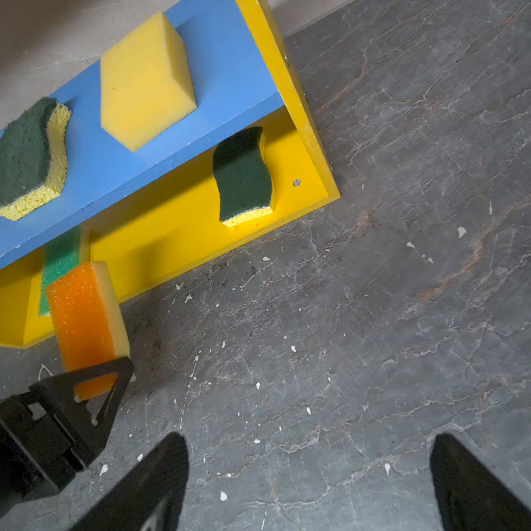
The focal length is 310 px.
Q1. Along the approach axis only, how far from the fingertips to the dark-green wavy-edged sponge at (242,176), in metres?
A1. 0.312 metres

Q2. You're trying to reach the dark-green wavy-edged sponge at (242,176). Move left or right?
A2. left

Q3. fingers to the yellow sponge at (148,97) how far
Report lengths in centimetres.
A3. 25.7 centimetres

